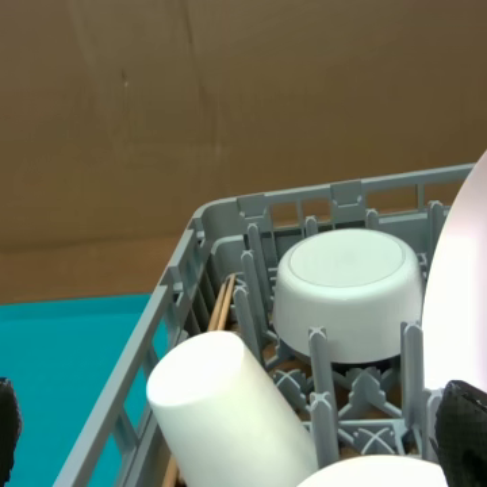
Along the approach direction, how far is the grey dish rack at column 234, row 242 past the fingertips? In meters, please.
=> 0.35 m ahead.
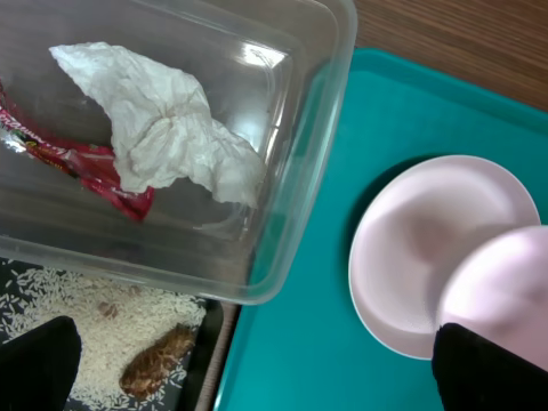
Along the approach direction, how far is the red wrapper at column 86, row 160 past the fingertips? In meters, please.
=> 0.17 m ahead.
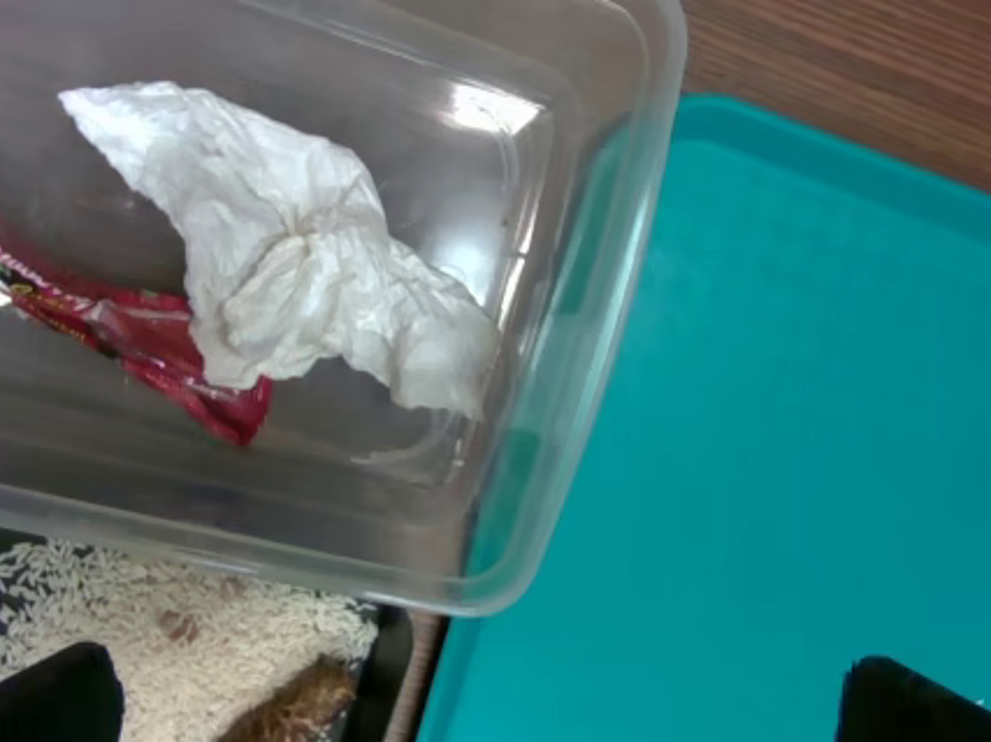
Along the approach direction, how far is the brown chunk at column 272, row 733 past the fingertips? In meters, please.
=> 0.14 m ahead.
